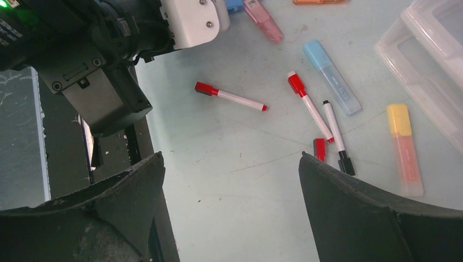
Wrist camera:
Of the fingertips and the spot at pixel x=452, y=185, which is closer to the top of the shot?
The fingertips.
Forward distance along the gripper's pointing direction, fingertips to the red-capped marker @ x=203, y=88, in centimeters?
17.5
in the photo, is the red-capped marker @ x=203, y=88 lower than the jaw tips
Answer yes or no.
No.
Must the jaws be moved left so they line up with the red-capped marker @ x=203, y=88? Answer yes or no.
Yes.
